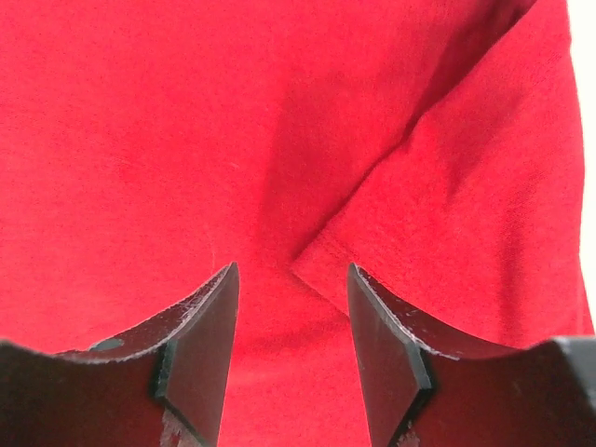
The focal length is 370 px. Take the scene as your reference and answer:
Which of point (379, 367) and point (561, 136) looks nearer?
point (379, 367)

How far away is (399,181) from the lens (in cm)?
17.5

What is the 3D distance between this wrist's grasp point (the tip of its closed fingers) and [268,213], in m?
0.04

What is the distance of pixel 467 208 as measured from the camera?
0.18 meters

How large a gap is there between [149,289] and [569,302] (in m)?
0.22

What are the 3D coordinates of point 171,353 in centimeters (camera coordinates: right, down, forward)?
(-2.4, 2.5, 7.1)

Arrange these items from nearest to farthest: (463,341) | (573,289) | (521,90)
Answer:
(463,341) < (521,90) < (573,289)

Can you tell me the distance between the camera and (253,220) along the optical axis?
174 millimetres

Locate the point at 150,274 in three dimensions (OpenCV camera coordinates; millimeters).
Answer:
(-71, 24, 176)

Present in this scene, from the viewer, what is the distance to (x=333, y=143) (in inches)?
6.66

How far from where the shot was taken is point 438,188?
177 mm

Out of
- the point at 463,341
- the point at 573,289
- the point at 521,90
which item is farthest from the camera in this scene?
the point at 573,289

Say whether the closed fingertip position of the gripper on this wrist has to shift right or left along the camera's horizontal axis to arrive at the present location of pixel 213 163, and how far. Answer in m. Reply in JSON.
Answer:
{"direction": "left", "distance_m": 0.036}

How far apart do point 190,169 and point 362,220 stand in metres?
0.09

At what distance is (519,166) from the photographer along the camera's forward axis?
170 mm

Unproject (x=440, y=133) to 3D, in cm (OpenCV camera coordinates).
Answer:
(6.8, -4.3, 17.0)

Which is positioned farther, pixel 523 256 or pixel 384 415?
pixel 523 256

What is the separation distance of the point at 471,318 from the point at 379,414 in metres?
0.12

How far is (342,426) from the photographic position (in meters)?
0.21

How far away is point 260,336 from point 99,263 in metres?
0.09

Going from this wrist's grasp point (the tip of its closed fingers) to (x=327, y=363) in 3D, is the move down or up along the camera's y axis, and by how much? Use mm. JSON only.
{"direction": "down", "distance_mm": 54}

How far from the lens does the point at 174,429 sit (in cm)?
7.3

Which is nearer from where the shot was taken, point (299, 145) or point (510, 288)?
point (299, 145)

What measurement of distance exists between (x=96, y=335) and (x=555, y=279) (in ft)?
0.78

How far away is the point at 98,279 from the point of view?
0.17 m

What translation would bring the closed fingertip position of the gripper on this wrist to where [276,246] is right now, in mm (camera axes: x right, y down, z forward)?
(-8, -10, 29)

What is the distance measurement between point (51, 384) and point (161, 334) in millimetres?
40
